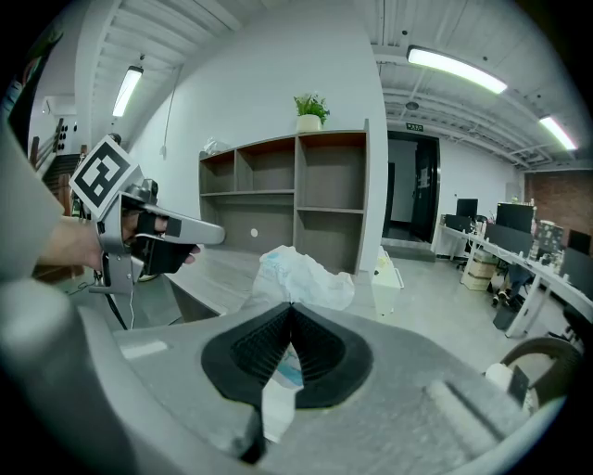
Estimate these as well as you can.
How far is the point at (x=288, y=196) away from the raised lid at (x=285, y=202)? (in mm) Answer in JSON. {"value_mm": null}
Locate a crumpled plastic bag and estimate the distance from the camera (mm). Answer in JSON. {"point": [301, 272], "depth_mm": 128}
